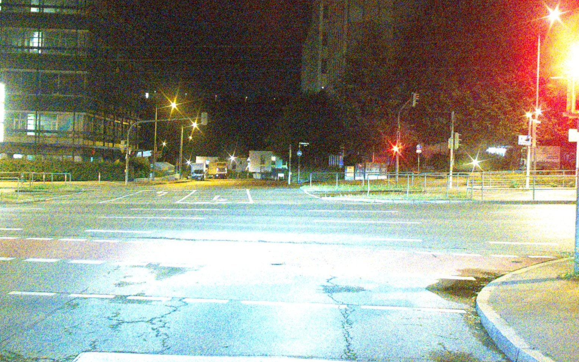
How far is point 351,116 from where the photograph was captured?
53.9 metres

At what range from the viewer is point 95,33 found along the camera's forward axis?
198ft

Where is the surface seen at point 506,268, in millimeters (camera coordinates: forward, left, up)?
(9948, -3547, -1359)

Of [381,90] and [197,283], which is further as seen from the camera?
[381,90]

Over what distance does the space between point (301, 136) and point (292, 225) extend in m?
42.3

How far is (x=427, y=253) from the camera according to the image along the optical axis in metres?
11.4

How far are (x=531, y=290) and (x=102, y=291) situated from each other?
537 cm

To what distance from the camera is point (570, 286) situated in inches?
318

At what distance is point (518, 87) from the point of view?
189 ft

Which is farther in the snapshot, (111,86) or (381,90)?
(111,86)

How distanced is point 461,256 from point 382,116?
4249 centimetres

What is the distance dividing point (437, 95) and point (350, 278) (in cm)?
4758

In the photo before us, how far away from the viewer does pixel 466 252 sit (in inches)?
465

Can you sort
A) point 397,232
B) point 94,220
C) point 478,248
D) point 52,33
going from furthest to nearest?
point 52,33, point 94,220, point 397,232, point 478,248

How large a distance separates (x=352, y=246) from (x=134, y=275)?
5.04 metres

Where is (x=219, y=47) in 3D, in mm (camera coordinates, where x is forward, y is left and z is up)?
(27465, 3186, 5794)

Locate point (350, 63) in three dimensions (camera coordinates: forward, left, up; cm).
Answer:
(5275, -535, 984)

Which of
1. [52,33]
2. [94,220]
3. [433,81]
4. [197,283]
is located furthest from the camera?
[52,33]

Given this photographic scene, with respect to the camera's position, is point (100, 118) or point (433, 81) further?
point (100, 118)

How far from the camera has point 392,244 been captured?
12.6 meters

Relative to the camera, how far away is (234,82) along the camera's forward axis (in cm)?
3106

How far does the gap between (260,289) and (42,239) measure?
623 cm

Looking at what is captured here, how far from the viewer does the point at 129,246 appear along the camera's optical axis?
1131 centimetres
